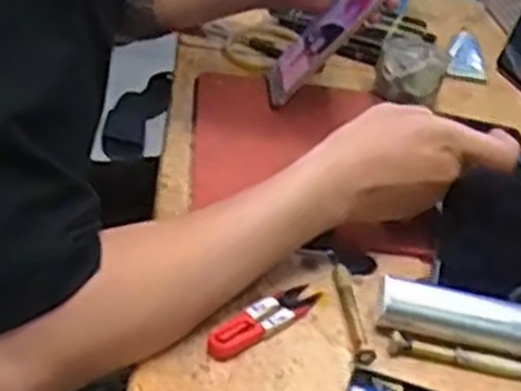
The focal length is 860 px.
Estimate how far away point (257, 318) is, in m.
0.555
